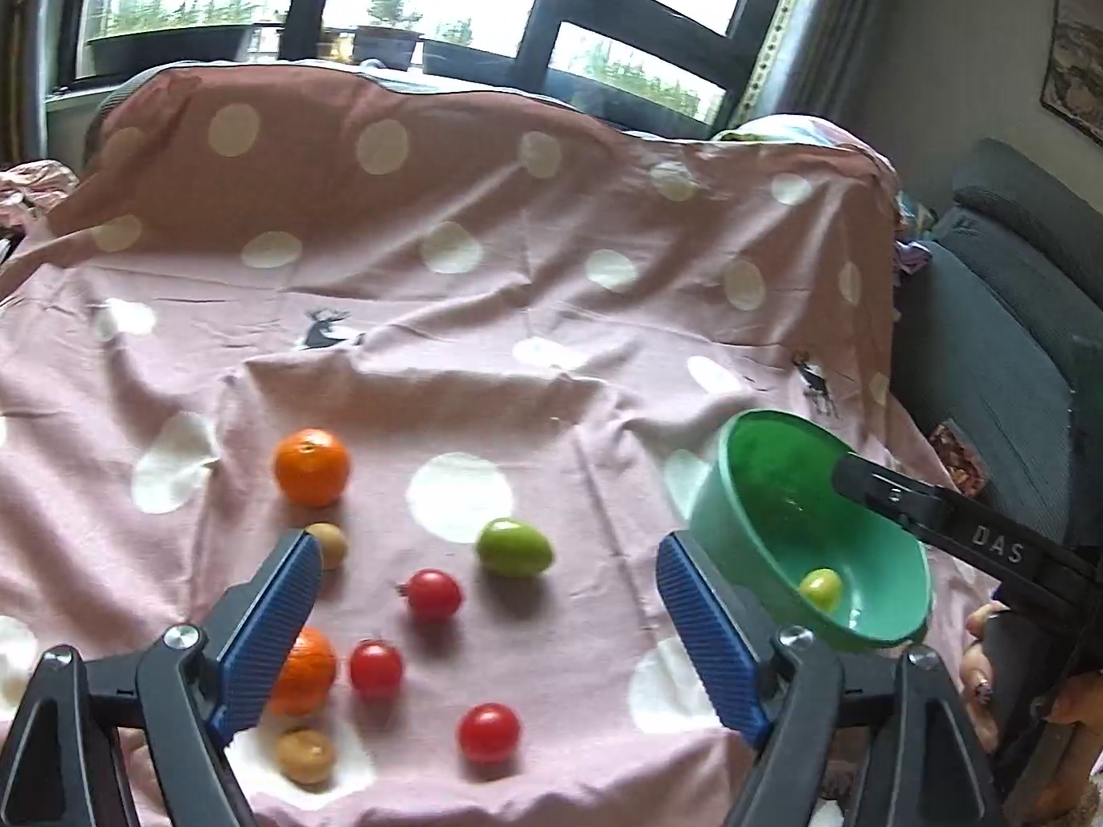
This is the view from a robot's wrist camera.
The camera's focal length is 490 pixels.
Query: What's the grasp width for the green fruit at (513, 549)? Report lengths in inches. No need to be exact.
Result: 2 in
Query: For this photo, is the green fruit at (513, 549) or the pink spotted cloth at (525, 304) closer to the camera?
Result: the green fruit
